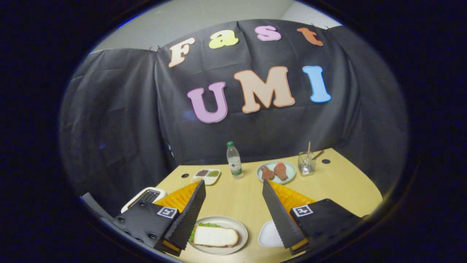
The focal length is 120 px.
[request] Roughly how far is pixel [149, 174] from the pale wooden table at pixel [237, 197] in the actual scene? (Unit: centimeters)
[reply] 74.7 centimetres.
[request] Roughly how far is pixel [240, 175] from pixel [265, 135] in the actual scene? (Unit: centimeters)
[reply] 37.8 centimetres.
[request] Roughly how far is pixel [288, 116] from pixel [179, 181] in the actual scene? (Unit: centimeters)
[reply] 87.2 centimetres.
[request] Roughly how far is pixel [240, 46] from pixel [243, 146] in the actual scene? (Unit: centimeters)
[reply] 88.6 centimetres.
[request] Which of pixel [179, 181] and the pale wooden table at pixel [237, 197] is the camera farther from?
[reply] Pixel [179, 181].
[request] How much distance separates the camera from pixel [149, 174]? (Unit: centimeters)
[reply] 72.7 centimetres.
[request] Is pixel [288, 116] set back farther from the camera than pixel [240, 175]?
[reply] Yes.
